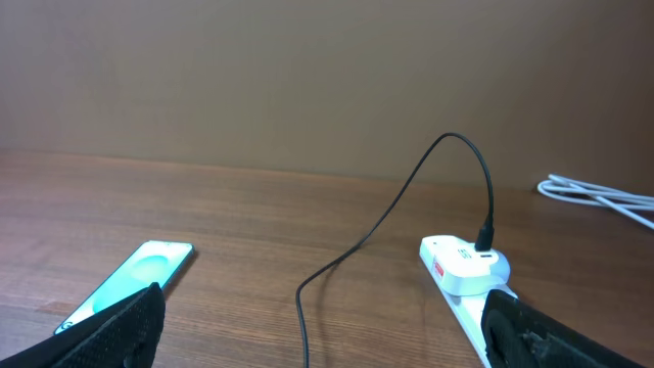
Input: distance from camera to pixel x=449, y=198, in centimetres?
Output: approximately 56.0 centimetres
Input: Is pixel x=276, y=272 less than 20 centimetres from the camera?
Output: no
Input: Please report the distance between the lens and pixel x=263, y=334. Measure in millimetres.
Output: approximately 303 millimetres
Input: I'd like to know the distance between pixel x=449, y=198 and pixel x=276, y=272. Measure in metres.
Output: approximately 0.330 metres
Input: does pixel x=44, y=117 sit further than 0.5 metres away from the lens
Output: yes
